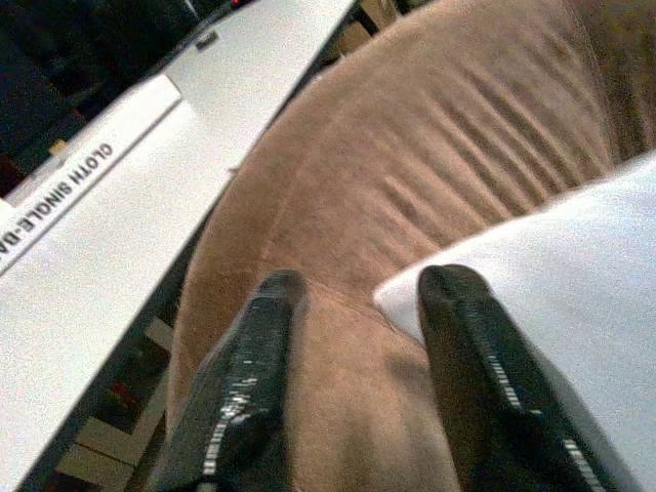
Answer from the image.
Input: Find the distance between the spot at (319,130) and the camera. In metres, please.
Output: 0.433 m
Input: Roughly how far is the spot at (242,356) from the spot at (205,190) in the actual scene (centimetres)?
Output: 43.6 cm
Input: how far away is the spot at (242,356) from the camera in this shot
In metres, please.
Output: 0.063 m
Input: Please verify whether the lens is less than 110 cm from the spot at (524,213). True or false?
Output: true
